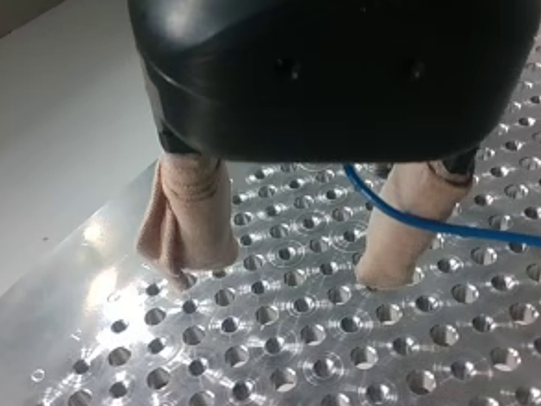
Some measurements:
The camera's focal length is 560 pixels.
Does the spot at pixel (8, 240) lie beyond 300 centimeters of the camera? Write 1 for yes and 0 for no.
0
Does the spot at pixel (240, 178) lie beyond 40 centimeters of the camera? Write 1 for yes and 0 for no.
0
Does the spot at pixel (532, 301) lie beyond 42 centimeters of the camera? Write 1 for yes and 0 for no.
0
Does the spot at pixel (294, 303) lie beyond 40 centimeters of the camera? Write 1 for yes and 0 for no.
0
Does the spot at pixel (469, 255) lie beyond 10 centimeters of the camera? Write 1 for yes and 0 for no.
1
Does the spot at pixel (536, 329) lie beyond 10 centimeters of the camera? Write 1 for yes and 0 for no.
1
